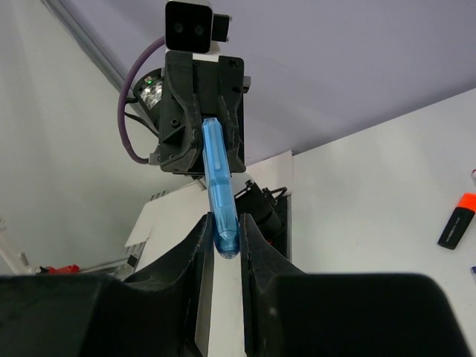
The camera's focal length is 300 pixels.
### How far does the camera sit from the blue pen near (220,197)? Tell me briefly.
About 14.4 centimeters.

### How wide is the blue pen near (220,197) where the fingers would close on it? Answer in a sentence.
That'd be about 1.2 centimeters.

